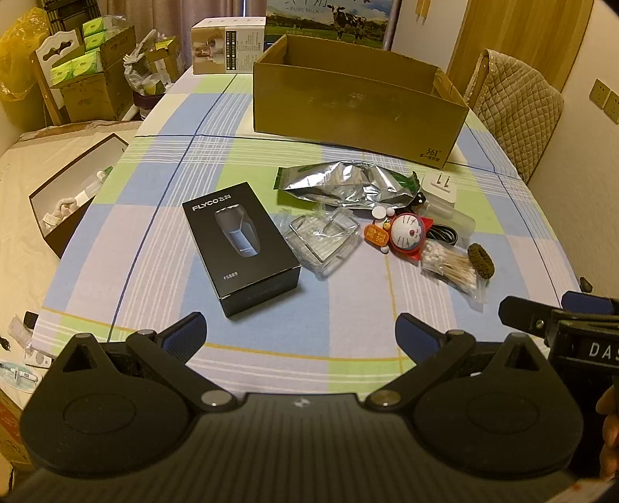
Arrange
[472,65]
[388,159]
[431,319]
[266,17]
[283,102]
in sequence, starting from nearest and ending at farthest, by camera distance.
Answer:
[431,319] < [283,102] < [388,159] < [266,17] < [472,65]

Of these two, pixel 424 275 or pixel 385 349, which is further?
pixel 424 275

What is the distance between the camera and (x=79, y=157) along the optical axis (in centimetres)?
64.8

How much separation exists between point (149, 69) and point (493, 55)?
1.317 m

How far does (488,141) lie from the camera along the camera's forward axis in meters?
0.559

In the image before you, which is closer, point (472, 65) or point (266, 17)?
point (266, 17)

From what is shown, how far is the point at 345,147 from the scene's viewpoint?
18.22 inches

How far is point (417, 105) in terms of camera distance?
36.9cm

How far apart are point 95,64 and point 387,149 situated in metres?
1.141

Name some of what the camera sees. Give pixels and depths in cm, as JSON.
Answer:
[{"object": "milk carton", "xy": [332, 17], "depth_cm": 48.6}]

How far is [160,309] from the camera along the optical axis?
26.5 cm

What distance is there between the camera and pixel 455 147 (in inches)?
20.14

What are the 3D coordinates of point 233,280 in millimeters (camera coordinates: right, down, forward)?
(-59, 30, 244)

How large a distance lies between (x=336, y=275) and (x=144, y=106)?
121.9 cm

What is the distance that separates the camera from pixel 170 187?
1.218 ft

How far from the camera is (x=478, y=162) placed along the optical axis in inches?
19.47

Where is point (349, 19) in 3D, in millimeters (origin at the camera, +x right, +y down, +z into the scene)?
(104, -498, 489)

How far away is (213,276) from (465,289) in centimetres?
27.7
